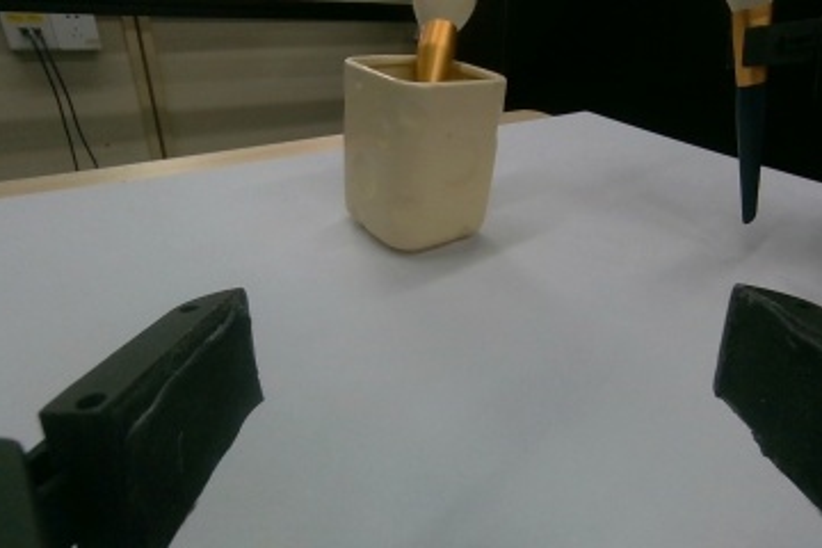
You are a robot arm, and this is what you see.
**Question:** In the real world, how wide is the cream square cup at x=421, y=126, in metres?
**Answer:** 0.095 metres

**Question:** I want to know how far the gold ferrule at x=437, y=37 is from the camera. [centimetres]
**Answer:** 31.8 centimetres

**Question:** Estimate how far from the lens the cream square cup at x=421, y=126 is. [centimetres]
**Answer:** 27.5 centimetres

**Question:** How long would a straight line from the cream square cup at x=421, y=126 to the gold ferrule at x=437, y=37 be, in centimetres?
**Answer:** 8.2 centimetres

